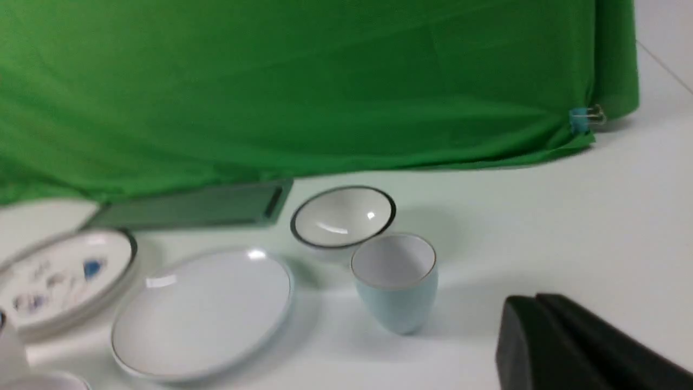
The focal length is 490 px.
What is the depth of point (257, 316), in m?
0.48
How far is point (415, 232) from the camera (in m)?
0.55
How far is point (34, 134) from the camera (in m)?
0.73
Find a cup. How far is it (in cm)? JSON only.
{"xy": [393, 260], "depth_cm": 44.0}
